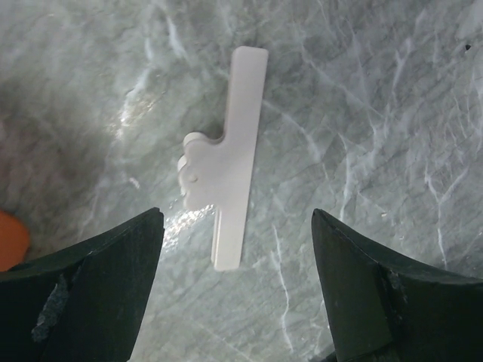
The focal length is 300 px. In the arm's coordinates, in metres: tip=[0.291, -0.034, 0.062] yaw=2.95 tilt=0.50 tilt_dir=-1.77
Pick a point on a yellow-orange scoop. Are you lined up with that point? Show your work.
Yellow-orange scoop: at (13, 234)
Going straight down, the gripper lands at: (239, 182)
Gap right in the image ≈ -0.144 m
Gap up in the image ≈ -0.030 m
Image right, in the arm's axes = (cos(yaw), sin(yaw)) = (cos(2.95), sin(2.95)) = (-0.982, 0.190)
Image up, in the arm's axes = (-sin(yaw), cos(yaw)) = (-0.190, -0.982)
Move = gap right * image right + gap up * image up = -0.144 * (-0.982, 0.190) + (-0.030) * (-0.190, -0.982) = (0.147, 0.002) m
Target = tip + move = (0.291, -0.034) + (0.147, 0.002) = (0.438, -0.032) m
Distance to move = sqrt(0.147^2 + 0.002^2) = 0.147 m
Lined up (within 0.02 m)? 0.147 >= 0.02, so no
